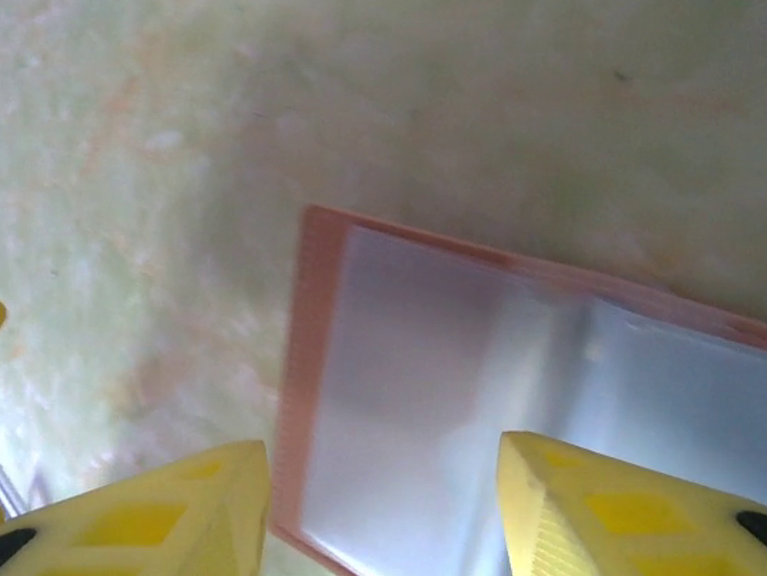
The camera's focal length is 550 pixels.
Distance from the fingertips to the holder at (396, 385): 4.7 cm.
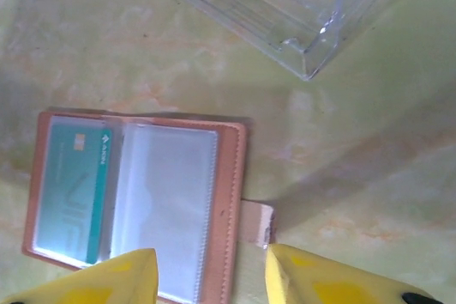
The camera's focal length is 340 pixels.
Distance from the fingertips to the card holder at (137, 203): 12.0 cm.
